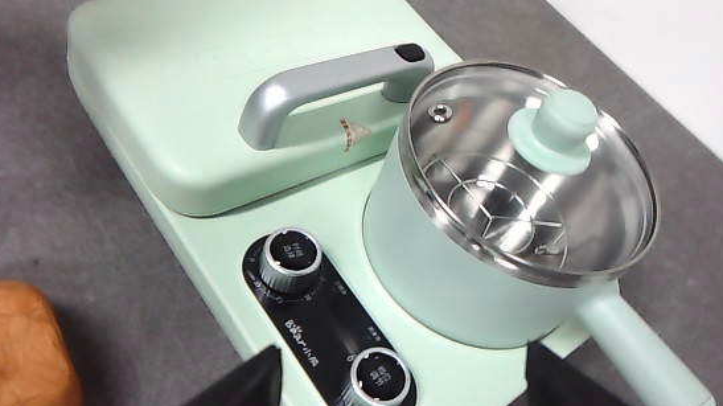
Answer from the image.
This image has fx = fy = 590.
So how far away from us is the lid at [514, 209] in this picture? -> Approx. 397 mm
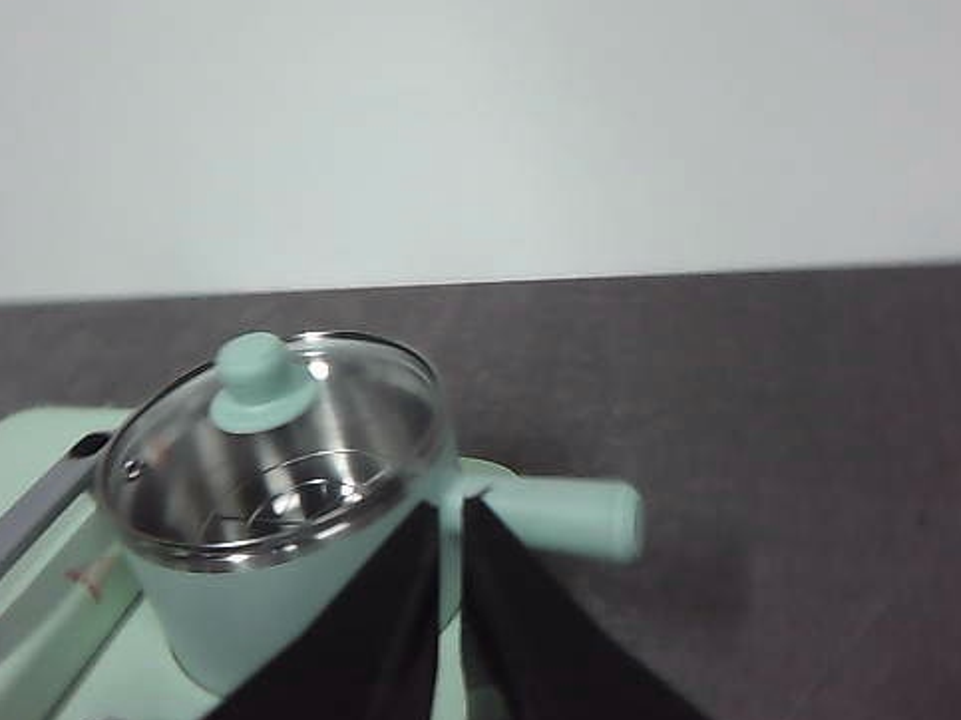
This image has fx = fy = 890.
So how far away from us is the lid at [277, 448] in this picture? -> Approx. 459 mm
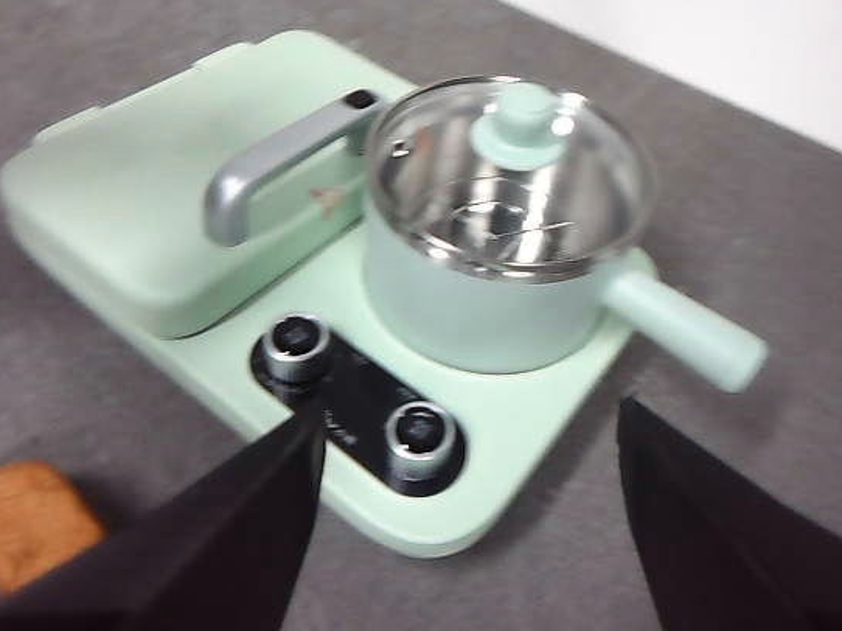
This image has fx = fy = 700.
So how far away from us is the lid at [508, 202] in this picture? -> Approx. 437 mm
